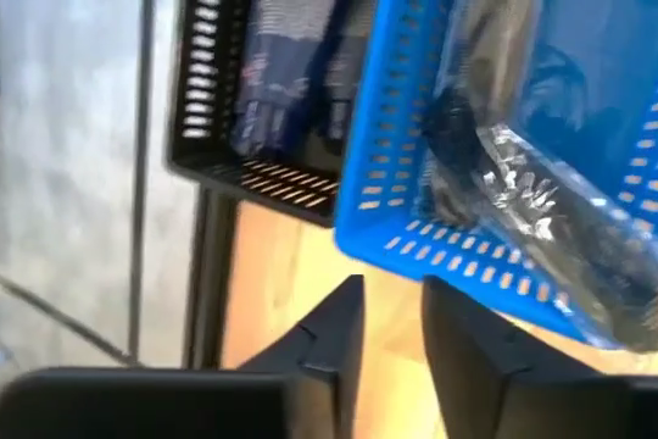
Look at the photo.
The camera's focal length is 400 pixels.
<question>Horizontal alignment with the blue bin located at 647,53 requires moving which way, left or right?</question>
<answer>right</answer>
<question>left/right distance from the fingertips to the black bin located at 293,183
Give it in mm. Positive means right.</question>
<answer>-42</answer>
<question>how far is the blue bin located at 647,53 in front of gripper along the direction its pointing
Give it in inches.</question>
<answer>2.8</answer>
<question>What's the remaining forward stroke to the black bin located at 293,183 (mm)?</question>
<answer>104</answer>
